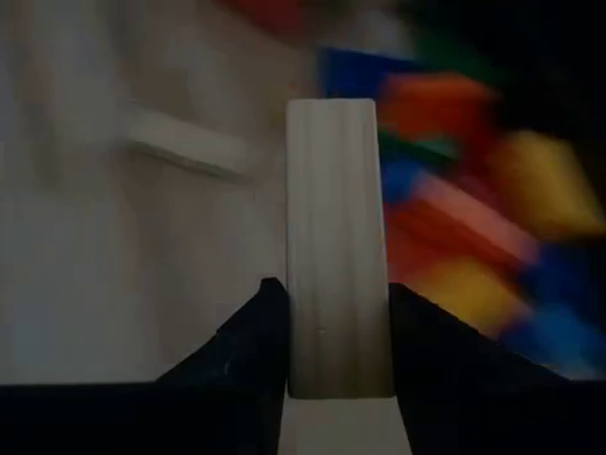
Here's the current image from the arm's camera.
The spot at (48,36) and the tan wooden bar at (332,240): distance? Answer in a sentence. -> Taking depth into account, the spot at (48,36) and the tan wooden bar at (332,240) are 29 centimeters apart.
what is distance of the spot at (313,411) to the camera
Answer in a sentence. -> The camera sees the spot at (313,411) at a depth of 24 centimeters.
Is the spot at (48,36) nearer the camera than the tan wooden bar at (332,240) is? -> no
The spot at (498,320) or the spot at (306,300), farther from camera? Answer in a sentence. -> For the spot at (498,320) versus the spot at (306,300), the deeper object is the spot at (498,320).
I want to know how far the spot at (498,320) is from the spot at (313,411). Answer in a sentence. -> The vector from the spot at (498,320) to the spot at (313,411) has a length of 12 centimeters.
